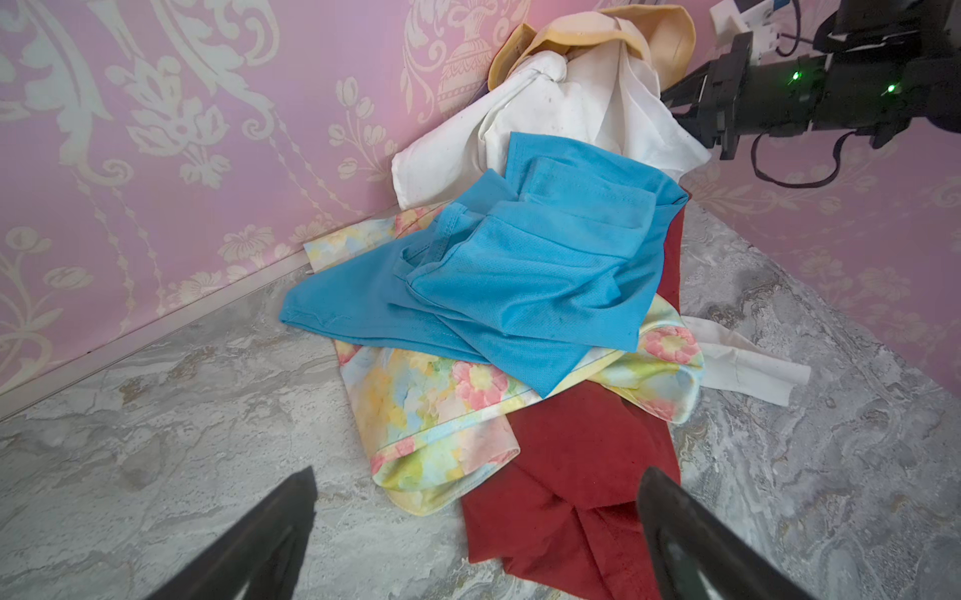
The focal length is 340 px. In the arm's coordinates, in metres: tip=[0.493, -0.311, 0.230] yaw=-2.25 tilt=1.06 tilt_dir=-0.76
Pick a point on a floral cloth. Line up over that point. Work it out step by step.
Floral cloth: pixel (442, 405)
Going straight down, the gripper lands at: (434, 519)
Error right in the picture ≈ -0.002 m
Error up in the picture ≈ 0.064 m
Picture right, in the arm's axes = (cos(yaw), sin(yaw)) = (cos(-2.25), sin(-2.25)) = (-0.628, -0.778)
Picture up, in the arm's axes = (-sin(yaw), cos(yaw)) = (0.778, -0.628)
Move = error right * picture right + error up * picture up = -0.002 * (-0.628, -0.778) + 0.064 * (0.778, -0.628) = (0.051, -0.039) m
Goal = tip + move = (0.493, -0.311) + (0.051, -0.039) = (0.544, -0.350) m
Length of the move = sqrt(0.051^2 + (-0.039)^2) = 0.064 m
Lined up before moving (within 0.02 m)? 0.064 >= 0.02, so no
